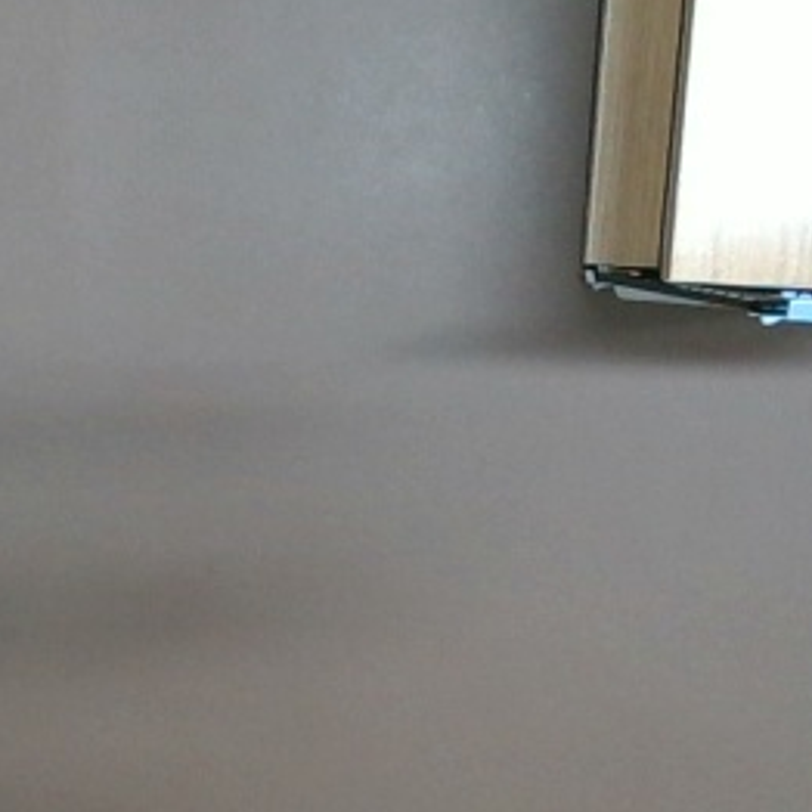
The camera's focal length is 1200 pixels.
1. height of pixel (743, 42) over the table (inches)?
6.3
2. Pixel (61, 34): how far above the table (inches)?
0.0
